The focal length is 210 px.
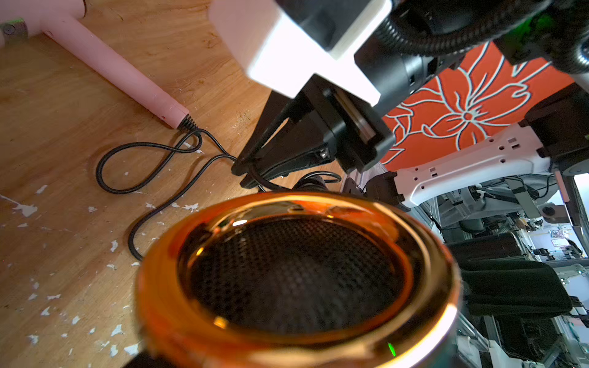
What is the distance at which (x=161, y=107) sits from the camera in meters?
0.29

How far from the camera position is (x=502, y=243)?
24.90 inches

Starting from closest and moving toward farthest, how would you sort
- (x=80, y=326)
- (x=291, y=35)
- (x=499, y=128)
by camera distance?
(x=291, y=35) < (x=80, y=326) < (x=499, y=128)

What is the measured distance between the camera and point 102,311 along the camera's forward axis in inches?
8.06

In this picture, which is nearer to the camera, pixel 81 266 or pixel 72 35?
pixel 81 266

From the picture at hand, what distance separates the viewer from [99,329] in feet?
0.65

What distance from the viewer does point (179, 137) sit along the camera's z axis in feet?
1.04

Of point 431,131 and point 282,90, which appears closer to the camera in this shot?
point 282,90

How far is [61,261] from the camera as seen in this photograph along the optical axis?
0.20 m

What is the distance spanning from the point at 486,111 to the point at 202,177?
0.71m

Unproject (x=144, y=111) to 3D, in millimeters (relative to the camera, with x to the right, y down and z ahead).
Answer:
(-224, -90, 300)

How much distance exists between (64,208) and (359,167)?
0.30m

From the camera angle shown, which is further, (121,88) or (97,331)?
(121,88)

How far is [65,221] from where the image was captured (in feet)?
0.69

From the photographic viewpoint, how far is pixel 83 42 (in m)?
0.25

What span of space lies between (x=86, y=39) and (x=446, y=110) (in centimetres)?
75.2

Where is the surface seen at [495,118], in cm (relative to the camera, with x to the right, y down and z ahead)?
(52.8, -14.8, 55.1)

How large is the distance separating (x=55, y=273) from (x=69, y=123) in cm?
15.7

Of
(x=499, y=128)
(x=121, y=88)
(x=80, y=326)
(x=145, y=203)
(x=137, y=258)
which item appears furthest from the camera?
(x=499, y=128)

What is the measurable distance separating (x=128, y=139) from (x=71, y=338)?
0.673 feet

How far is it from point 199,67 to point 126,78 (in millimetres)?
145

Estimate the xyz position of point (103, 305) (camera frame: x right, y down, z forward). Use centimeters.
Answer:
(-19.5, 11.9, 20.6)

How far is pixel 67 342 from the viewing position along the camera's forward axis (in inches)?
7.29
